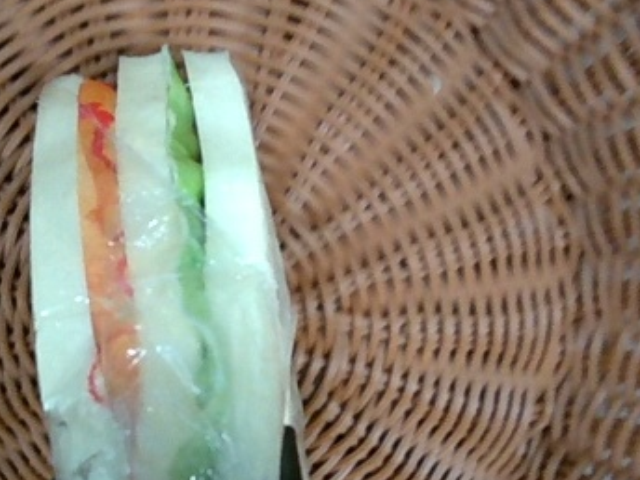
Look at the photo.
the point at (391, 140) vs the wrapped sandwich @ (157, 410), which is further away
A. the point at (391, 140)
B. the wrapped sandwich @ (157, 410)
A
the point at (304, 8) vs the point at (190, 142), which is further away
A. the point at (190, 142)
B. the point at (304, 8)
B
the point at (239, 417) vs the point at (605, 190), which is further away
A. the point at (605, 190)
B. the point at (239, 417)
A
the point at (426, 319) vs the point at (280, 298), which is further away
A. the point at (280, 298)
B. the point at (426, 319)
B
